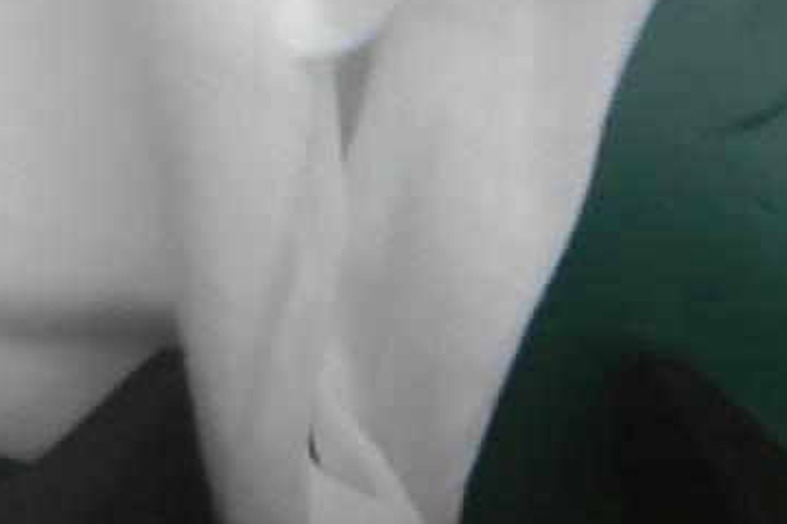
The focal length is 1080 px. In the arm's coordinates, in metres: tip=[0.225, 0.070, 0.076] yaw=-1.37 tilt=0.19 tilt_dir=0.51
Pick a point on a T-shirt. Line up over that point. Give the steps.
T-shirt: at (368, 501)
Going straight down, the gripper lands at: (421, 429)
Gap right in the image: about -0.005 m
Gap up in the image: about -0.001 m
Image right, in the arm's axes = (cos(yaw), sin(yaw)) = (cos(-1.37), sin(-1.37)) = (0.199, -0.980)
Image up, in the arm's axes = (-sin(yaw), cos(yaw)) = (0.980, 0.199)
Move = gap right * image right + gap up * image up = -0.005 * (0.199, -0.980) + (-0.001) * (0.980, 0.199) = (-0.002, 0.005) m
Target = tip + move = (0.225, 0.070) + (-0.002, 0.005) = (0.223, 0.075) m
Length of the move = sqrt((-0.002)^2 + 0.005^2) = 0.005 m
Lined up before moving (within 0.02 m)? 0.005 < 0.02, so yes
